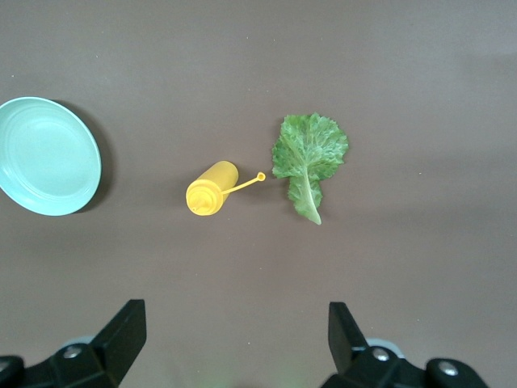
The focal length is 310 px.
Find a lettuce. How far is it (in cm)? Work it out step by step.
Pixel: (311, 145)
Opposite edges: (291, 199), (322, 116)
Size in the image = √((322 − 291)² + (199 − 116)²) = 89 px
True size ≈ 13.8 cm
Depth = focal length × true size / size in the image = 310 × 13.8 / 89 = 48.1 cm
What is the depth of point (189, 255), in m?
0.572
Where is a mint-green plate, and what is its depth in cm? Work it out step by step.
Pixel: (49, 151)
Opposite edges: (50, 101), (50, 215)
Size in the image = 215 − 101 = 114 px
True size ≈ 19.4 cm
Depth = focal length × true size / size in the image = 310 × 19.4 / 114 = 52.8 cm
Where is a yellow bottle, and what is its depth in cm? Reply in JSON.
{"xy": [208, 191], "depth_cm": 37.7}
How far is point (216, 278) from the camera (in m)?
0.581
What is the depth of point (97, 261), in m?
0.591
